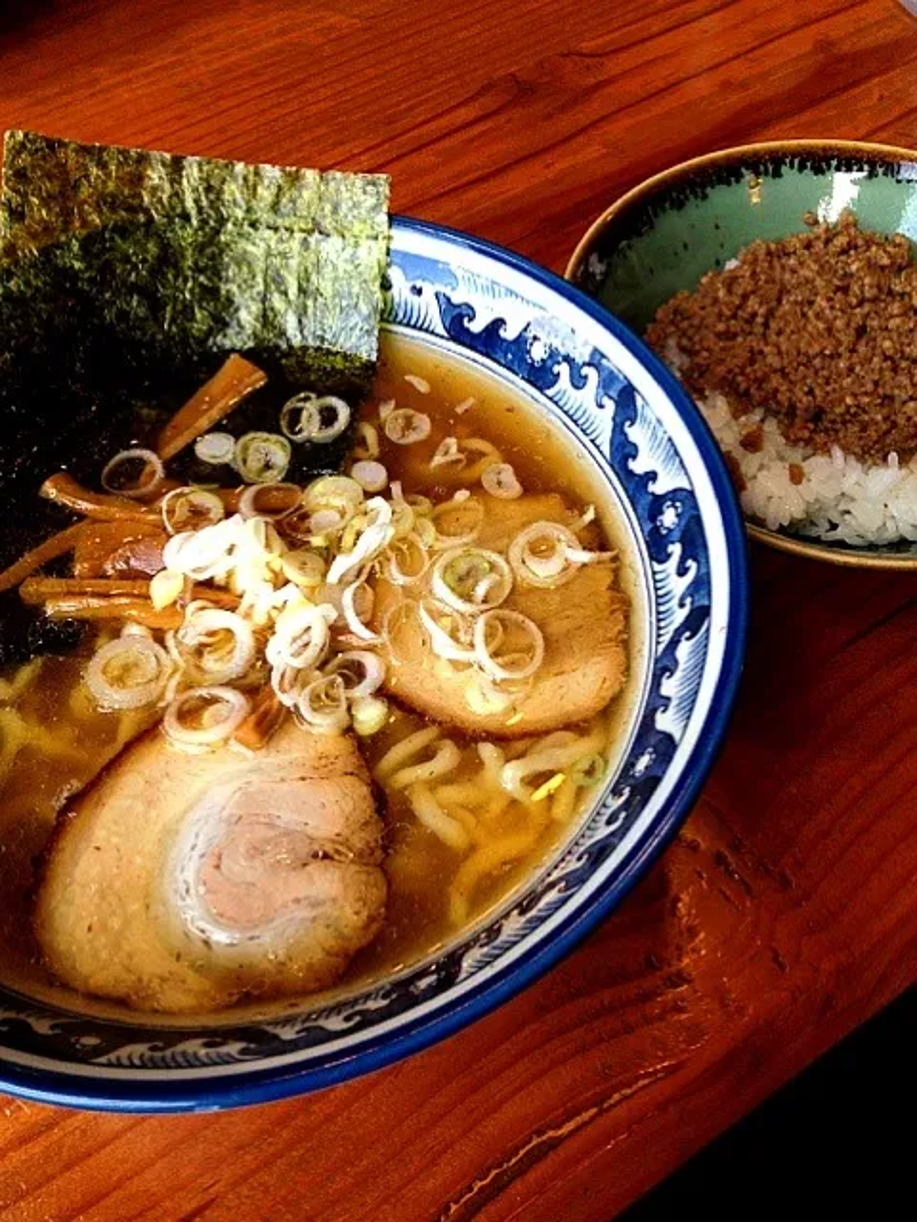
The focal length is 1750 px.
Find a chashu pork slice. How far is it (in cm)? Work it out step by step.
Position in the image: (214, 873)
Edge pixels: (35, 927), (379, 827)
Size in the image = √((379 - 35)² + (927 - 827)²) = 358 px
Real size ≈ 8.0 cm
Distance = focal length × real size / size in the image = 1750 × 8.0 / 358 = 39.1 cm
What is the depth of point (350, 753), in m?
0.415
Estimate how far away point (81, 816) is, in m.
0.405
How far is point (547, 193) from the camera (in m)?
0.539
